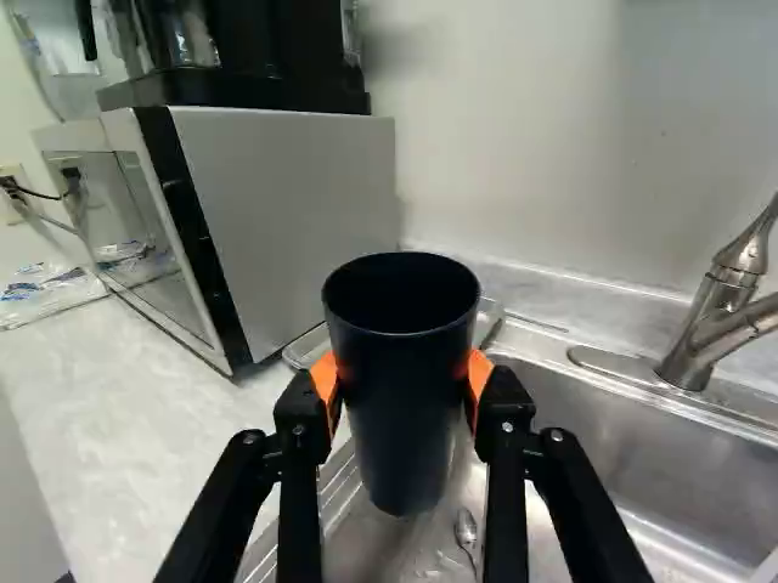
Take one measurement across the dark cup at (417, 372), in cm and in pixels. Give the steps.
Actual size ≈ 15.6 cm
Opposite edges: (392, 253), (442, 491)
Size in pixels = sqrt((442 - 392)^2 + (491 - 253)^2) = 243 px
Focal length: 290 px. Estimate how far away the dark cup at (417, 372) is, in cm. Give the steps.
Distance from the camera = focal length * actual size / size in pixels = 290 * 15.6 / 243 = 18.6 cm
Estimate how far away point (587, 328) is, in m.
0.479
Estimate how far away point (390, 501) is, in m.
0.179
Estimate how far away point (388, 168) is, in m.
0.503
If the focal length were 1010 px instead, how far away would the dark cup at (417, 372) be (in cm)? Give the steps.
Distance from the camera = focal length * actual size / size in pixels = 1010 * 15.6 / 243 = 64.8 cm
